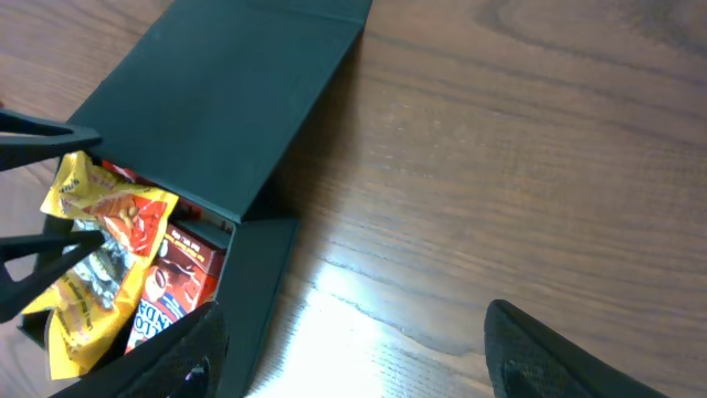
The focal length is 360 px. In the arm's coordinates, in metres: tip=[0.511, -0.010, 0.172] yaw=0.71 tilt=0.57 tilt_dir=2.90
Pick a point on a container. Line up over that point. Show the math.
Container: at (231, 100)
Where the gripper would land: (436, 251)
Gap right in the image ≈ -0.147 m
Gap up in the image ≈ 0.112 m
Image right, in the arm's axes = (cos(yaw), sin(yaw)) = (cos(0.71), sin(0.71)) = (0.758, 0.652)
Image up, in the arm's axes = (-sin(yaw), cos(yaw)) = (-0.652, 0.758)
Move = gap right · image right + gap up · image up = -0.147 · (0.758, 0.652) + 0.112 · (-0.652, 0.758) = (-0.184, -0.011) m
New position = tip + move = (0.511, -0.010) + (-0.184, -0.011) = (0.327, -0.021) m
Length of the move = √((-0.184)² + (-0.011)²) = 0.184 m
Already lined up (within 0.02 m)? 0.184 ≥ 0.02, so no
